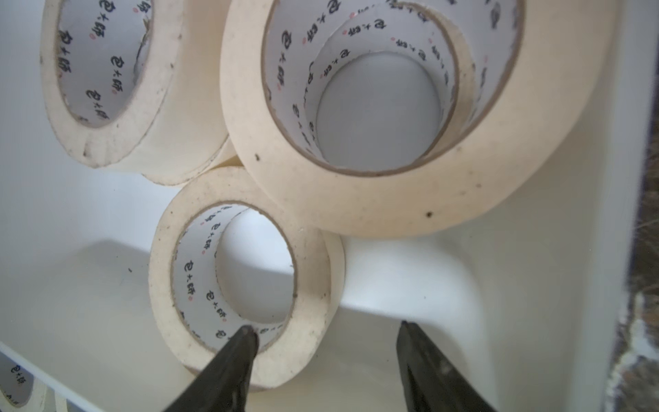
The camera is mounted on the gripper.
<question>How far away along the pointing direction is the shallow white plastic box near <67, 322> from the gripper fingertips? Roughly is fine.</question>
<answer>5 centimeters.</answer>
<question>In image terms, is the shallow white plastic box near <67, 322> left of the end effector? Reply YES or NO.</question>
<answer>YES</answer>
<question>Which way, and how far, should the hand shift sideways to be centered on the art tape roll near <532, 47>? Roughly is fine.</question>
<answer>Probably 5 centimeters to the right.</answer>
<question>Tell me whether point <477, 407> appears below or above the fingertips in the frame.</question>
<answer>In the frame, point <477, 407> is below the fingertips.</answer>
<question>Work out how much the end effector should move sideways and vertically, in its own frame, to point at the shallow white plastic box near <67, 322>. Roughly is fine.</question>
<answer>It's 19 centimeters to the left and 6 centimeters down.</answer>
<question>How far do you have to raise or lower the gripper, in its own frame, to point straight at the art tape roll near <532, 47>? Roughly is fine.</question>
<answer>The up/down move of the end effector in its own frame that lines it up with the art tape roll near <532, 47> is 10 centimeters up.</answer>
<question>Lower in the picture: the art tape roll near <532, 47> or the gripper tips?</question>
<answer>The gripper tips are lower in the picture.</answer>
